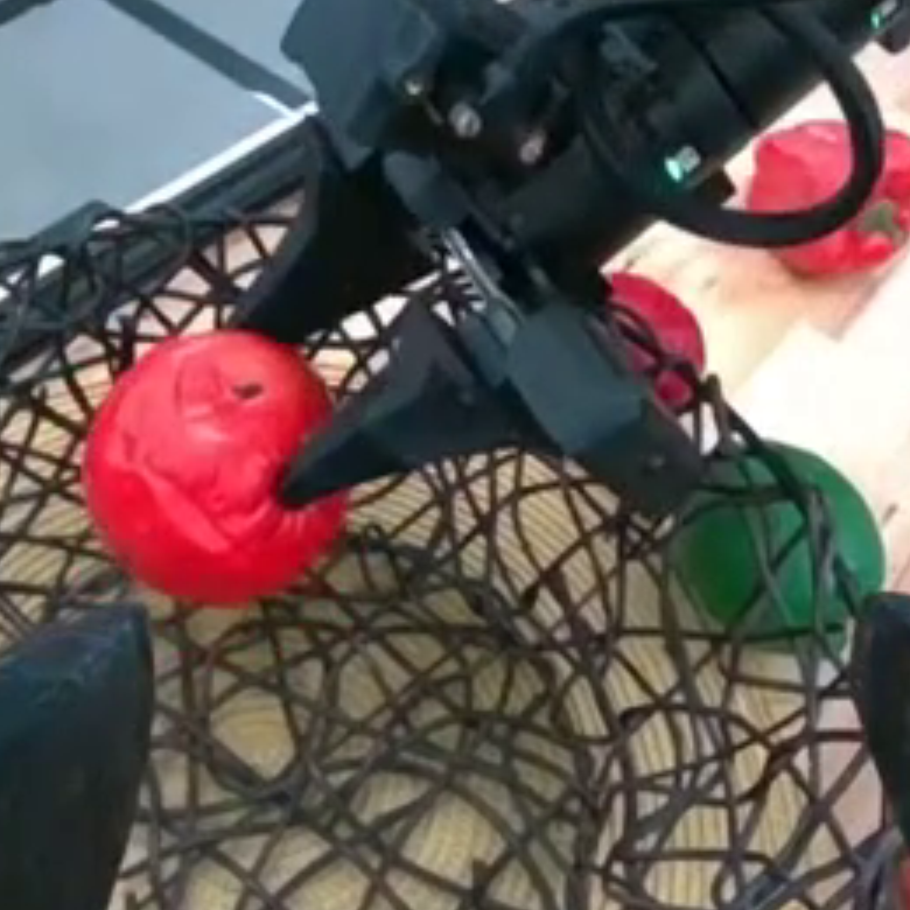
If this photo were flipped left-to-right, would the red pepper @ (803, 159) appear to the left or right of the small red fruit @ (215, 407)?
Left.

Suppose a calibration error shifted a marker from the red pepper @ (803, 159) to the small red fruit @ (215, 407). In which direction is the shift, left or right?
Left.

